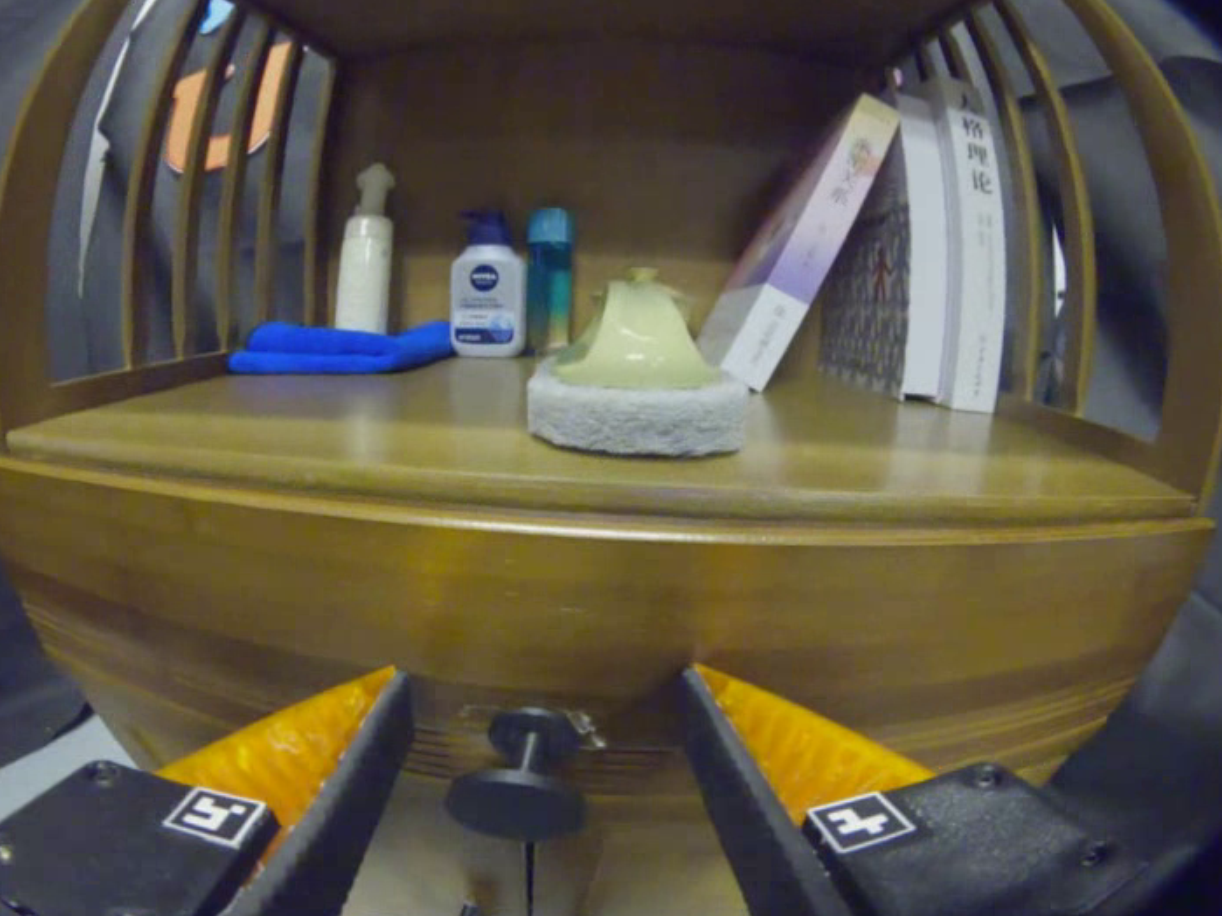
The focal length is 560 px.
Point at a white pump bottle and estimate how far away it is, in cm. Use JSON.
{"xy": [364, 257], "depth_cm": 42.8}
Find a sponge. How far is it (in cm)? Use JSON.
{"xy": [597, 418], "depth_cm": 16.6}
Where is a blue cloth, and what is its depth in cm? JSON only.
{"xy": [287, 348], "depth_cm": 35.4}
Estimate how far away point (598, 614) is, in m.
0.139
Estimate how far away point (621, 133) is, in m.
0.418
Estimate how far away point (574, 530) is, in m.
0.134
